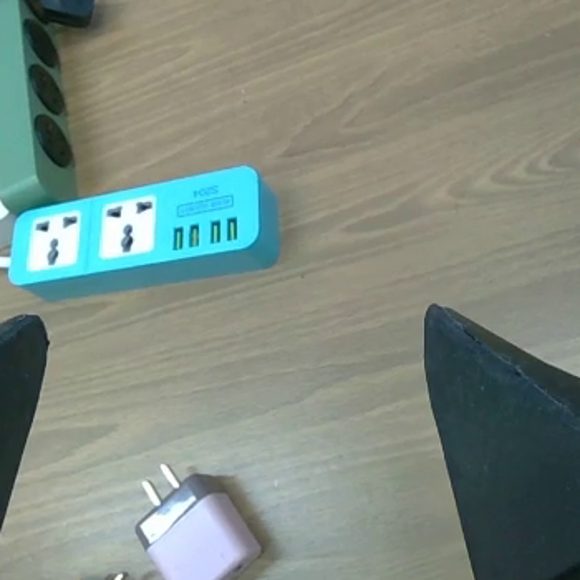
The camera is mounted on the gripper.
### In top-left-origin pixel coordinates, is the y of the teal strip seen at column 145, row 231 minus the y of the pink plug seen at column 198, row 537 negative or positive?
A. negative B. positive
A

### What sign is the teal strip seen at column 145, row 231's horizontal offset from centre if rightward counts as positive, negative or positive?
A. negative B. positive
A

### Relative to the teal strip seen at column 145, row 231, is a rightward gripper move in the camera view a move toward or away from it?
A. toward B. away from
B

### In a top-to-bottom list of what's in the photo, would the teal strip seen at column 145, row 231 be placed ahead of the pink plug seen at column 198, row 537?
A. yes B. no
A

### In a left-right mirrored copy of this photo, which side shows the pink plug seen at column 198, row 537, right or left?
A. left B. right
B

